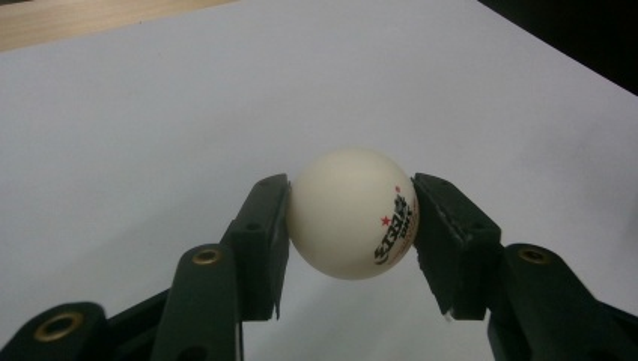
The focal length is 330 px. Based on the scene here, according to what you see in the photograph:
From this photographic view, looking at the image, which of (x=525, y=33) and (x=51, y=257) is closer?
(x=51, y=257)

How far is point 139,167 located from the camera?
8.21 inches

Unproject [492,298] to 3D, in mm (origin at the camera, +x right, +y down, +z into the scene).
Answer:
(37, 25, 70)

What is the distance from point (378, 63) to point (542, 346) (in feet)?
0.992

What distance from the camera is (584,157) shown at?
0.292 meters

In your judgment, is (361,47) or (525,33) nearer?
(361,47)

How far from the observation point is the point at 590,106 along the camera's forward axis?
1.118 ft

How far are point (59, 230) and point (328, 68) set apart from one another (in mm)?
234

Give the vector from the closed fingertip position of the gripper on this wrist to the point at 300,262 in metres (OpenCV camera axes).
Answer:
(-0.021, 0.041, 0.079)

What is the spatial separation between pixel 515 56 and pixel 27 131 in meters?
0.456

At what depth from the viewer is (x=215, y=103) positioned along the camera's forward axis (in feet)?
0.824

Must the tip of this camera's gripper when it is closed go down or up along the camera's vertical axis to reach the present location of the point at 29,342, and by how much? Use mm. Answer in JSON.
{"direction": "down", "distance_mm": 17}

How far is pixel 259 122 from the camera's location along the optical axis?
248 millimetres

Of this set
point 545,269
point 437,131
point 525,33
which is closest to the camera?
point 545,269

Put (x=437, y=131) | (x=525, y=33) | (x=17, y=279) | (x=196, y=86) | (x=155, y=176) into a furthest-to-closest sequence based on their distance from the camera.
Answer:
(x=525, y=33)
(x=437, y=131)
(x=196, y=86)
(x=155, y=176)
(x=17, y=279)

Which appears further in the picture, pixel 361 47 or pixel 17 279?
pixel 361 47

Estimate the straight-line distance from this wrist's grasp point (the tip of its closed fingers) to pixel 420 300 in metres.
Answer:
0.113

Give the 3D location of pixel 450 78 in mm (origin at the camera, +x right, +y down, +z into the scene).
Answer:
(131, -102, 324)

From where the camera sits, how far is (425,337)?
181 millimetres

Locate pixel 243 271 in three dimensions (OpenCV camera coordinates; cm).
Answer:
(-1.7, 2.0, 7.2)

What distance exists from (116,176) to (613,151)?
1.366 ft

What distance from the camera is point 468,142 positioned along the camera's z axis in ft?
0.908

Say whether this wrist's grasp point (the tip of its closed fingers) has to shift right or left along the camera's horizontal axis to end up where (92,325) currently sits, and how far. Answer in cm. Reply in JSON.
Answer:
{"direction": "left", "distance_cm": 4.7}

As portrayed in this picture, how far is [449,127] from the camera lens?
284 mm

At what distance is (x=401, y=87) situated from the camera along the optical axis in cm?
30.2

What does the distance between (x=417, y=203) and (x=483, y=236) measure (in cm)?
1.8

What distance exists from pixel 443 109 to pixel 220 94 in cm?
19.4
